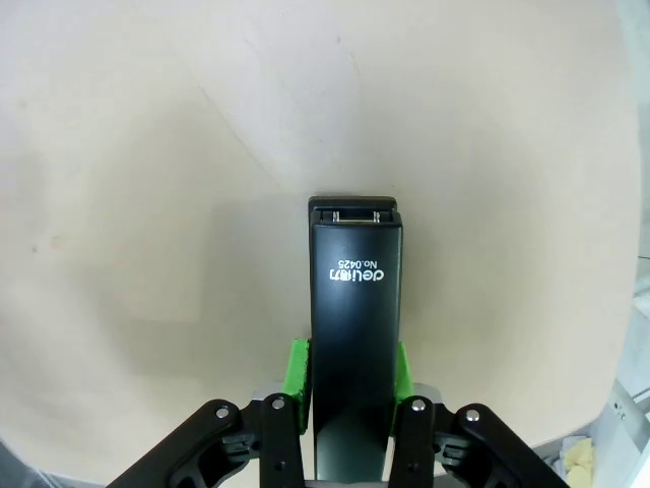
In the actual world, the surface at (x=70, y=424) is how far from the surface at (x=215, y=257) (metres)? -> 0.212
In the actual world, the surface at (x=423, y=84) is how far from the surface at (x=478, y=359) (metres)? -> 0.141
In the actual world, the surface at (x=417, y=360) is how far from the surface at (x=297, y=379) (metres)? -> 0.078
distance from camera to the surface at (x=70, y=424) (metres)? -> 0.219
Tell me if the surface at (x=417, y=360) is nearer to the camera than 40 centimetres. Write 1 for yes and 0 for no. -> 1
